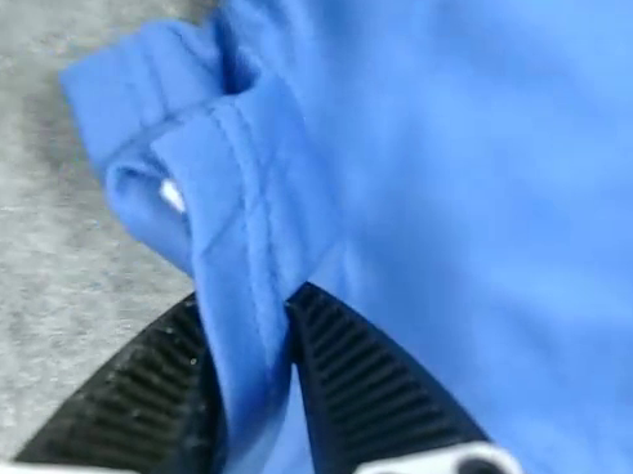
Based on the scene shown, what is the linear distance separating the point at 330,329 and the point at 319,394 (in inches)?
0.71

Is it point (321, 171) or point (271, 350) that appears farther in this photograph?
point (321, 171)

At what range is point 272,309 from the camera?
0.397ft

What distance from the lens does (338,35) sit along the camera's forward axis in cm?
13.3

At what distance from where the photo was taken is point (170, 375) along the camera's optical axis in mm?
99

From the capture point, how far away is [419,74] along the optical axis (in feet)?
0.453

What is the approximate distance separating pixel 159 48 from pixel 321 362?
0.072 meters

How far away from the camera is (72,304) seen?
0.553 feet

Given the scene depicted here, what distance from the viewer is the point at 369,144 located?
0.145 m

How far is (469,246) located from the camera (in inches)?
6.29

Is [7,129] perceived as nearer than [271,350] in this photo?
No

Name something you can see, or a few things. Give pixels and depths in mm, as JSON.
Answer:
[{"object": "blue shirt", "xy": [473, 130], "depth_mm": 146}]

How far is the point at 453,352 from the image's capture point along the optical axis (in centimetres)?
17.4

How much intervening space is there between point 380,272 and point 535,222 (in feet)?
0.142

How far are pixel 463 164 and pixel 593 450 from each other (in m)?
0.108

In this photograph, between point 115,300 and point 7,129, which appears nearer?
point 7,129

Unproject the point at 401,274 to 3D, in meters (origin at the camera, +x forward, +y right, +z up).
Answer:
(0.163, 0.023, -0.010)

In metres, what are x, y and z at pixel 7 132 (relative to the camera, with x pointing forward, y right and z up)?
(0.143, -0.077, 0.026)
